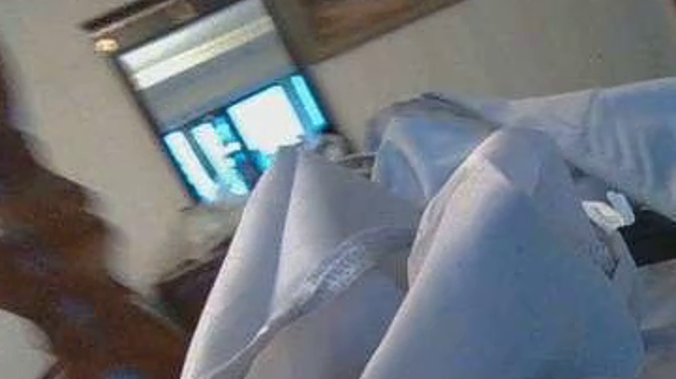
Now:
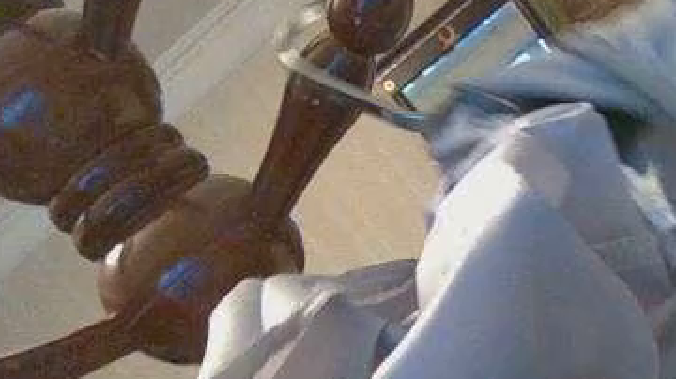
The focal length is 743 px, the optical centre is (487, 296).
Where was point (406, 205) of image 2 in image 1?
[103, 176]
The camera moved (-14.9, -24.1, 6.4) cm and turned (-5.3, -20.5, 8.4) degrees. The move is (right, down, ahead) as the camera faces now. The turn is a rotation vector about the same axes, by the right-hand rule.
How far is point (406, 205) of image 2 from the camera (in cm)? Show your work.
Same point in image 1: (103, 176)
Lens distortion: small
Corrected for the turn = (103, 176) rotated by (5.3, 20.5, -8.4) degrees = (378, 155)
Disparity in y = 155 - 205 = -50 px
Pixels from centre = 155 - 296 = -141 px
Depth = (focal length · move down - pixels from centre · move ahead) / disparity = (743 · (-24.1) - (-141) · 6.4) / (-50) = (-17906.3 - (-902.4)) / (-50) = -17003.9 / (-50) = 340.1 cm
